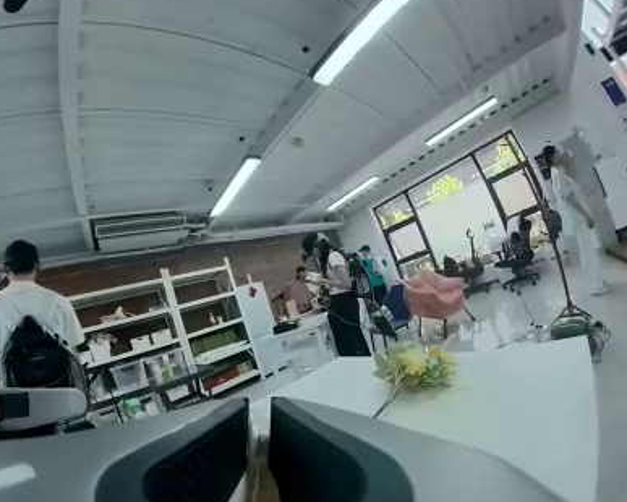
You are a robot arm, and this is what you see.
Q: Give me the depth of the spot at pixel (x=104, y=246). No need to be exact.
A: 2.7 m
Q: Which one's further back, the spot at pixel (x=157, y=339) or the spot at pixel (x=462, y=146)?
A: The spot at pixel (x=462, y=146)
Q: Say how far the spot at pixel (x=456, y=344) is from the spot at pixel (x=462, y=146). No need to be exact.
A: 3.5 m
Q: Next, the distance between the spot at pixel (x=104, y=246) and the spot at pixel (x=157, y=339). No need to be exact.
A: 1.5 m
Q: The spot at pixel (x=187, y=240) vs the spot at pixel (x=375, y=368): is the first one nearer the camera?
A: No
Q: What is the distance between the camera and the spot at pixel (x=456, y=344)? No need to be exact.
A: 2.5 m
